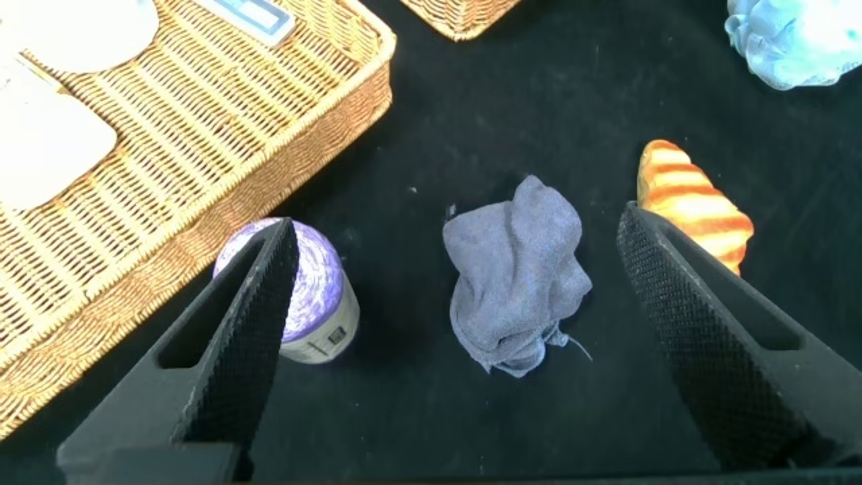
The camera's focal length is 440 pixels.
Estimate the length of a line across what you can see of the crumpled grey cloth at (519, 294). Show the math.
Real span ≈ 11.8 cm
Opposite edges: (504, 201), (532, 369)
Apparent span = sqrt((532 - 504)^2 + (369 - 201)^2) = 170 px
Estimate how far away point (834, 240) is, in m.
0.370
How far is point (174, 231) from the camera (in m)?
0.262
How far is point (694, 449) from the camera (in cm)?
29.8
